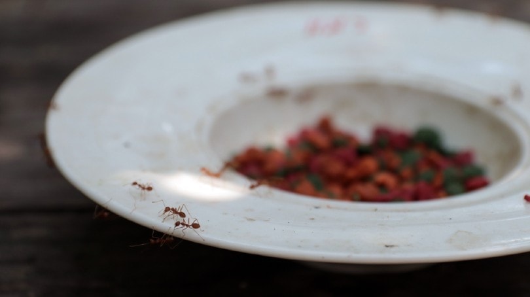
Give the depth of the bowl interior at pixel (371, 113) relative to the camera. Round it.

0.39m.

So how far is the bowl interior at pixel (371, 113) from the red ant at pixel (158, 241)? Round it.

0.13m.

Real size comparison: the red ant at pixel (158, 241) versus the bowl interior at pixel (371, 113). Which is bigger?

The bowl interior.

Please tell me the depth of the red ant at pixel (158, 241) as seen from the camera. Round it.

0.28m.

